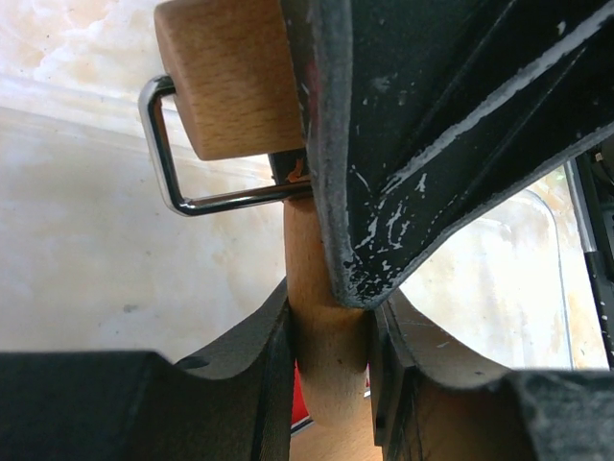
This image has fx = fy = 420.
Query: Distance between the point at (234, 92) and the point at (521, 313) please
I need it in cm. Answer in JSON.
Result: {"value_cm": 25.5}
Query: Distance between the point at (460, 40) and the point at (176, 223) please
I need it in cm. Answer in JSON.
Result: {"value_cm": 17.0}
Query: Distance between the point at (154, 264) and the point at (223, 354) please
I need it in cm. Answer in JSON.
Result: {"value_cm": 12.7}
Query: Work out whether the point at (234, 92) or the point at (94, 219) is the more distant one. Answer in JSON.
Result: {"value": "point at (94, 219)"}
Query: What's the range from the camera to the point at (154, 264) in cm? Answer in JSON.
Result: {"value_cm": 19.5}
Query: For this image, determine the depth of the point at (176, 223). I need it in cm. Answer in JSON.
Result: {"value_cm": 20.4}
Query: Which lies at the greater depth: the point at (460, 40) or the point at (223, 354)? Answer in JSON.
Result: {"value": "point at (223, 354)"}
